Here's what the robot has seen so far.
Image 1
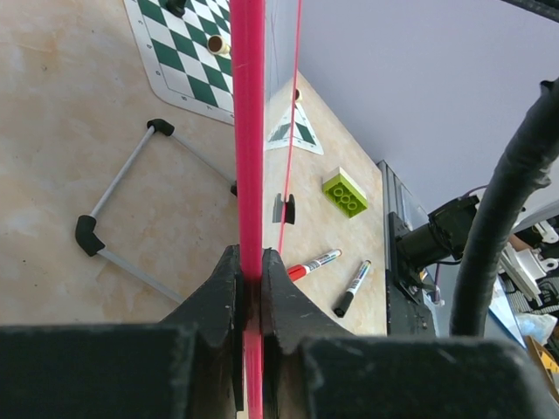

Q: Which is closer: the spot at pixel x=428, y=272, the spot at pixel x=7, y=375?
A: the spot at pixel x=7, y=375
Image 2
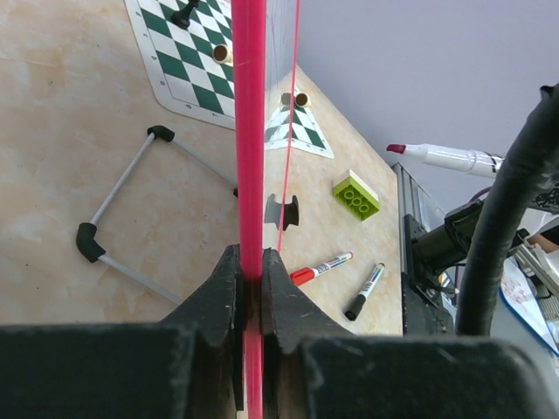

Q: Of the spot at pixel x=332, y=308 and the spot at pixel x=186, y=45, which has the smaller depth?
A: the spot at pixel x=332, y=308
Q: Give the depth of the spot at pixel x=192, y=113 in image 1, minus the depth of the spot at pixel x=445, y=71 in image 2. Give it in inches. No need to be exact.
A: -15 inches
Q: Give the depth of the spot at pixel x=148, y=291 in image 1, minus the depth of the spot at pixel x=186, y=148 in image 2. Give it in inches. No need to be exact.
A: -4 inches
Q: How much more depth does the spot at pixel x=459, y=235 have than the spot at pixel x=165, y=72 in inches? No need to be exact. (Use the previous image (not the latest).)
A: approximately 7 inches
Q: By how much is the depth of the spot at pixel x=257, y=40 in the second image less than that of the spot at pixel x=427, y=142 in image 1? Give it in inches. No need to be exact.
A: 31 inches
